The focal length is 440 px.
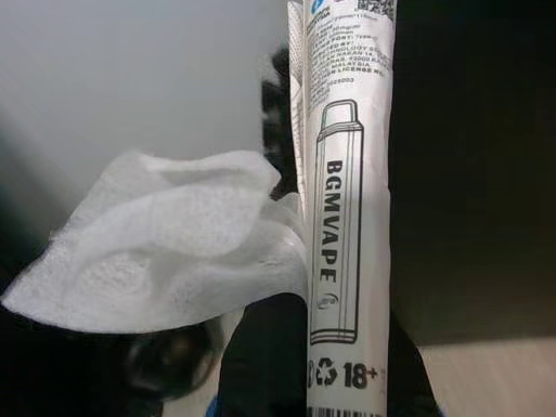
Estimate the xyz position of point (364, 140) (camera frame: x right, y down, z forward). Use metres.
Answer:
(0.014, -0.011, 0.075)

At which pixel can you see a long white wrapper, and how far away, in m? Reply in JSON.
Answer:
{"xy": [349, 167], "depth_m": 0.073}

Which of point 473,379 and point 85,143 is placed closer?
point 85,143

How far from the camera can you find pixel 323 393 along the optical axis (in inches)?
2.47

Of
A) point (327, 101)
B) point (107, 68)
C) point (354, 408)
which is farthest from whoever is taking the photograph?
point (107, 68)

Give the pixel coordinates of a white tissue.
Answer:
[160,242]

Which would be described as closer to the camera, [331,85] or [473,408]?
[331,85]

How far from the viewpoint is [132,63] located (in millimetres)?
451

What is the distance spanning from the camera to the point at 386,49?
0.08 metres

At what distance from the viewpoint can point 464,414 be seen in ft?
2.42

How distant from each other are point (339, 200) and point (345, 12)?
0.143ft

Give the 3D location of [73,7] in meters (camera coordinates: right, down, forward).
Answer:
(-0.190, -0.187, 0.399)

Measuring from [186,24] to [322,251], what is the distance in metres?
0.41

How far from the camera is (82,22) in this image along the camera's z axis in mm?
411

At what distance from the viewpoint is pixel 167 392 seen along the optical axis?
0.75 metres

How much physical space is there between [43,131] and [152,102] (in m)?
0.14

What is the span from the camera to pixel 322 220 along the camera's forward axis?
0.227 ft

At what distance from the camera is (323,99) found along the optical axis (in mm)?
85

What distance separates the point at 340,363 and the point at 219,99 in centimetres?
46.1
